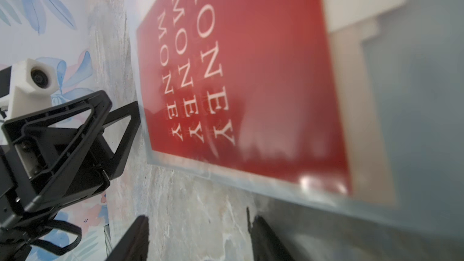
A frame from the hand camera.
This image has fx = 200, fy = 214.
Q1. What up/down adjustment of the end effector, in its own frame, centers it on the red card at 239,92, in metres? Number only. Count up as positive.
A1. 0.058

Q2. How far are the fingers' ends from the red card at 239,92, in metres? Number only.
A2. 0.060

